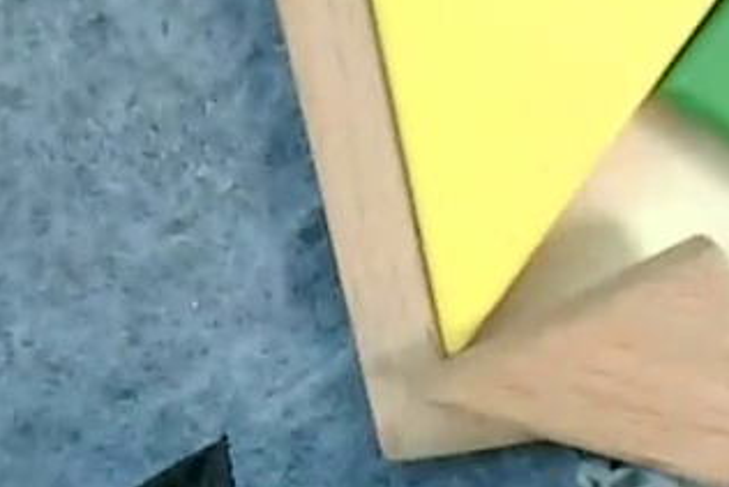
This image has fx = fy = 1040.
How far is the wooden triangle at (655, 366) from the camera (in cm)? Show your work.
Actual span ~ 2.3 cm
Edge pixels: (629, 462), (692, 237)
Span in pixels = sqrt((692 - 629)**2 + (462 - 237)**2) = 234 px
Depth = focal length * actual span / span in pixels = 1040 * 2.3 / 234 = 10.2 cm
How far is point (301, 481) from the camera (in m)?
0.131
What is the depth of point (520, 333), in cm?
11.0
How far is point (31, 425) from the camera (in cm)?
13.3
